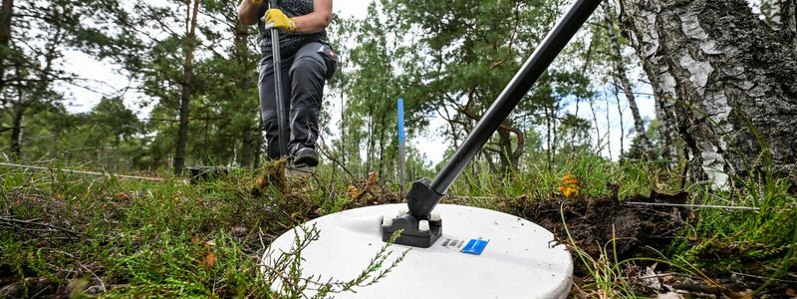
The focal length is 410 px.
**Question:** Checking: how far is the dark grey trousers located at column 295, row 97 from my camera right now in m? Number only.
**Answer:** 3.16

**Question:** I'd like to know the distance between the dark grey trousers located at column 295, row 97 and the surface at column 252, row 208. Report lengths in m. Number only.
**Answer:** 1.37

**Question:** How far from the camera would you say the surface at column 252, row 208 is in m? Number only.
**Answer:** 1.98

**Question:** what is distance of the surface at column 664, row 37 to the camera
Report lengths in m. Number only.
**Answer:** 2.01

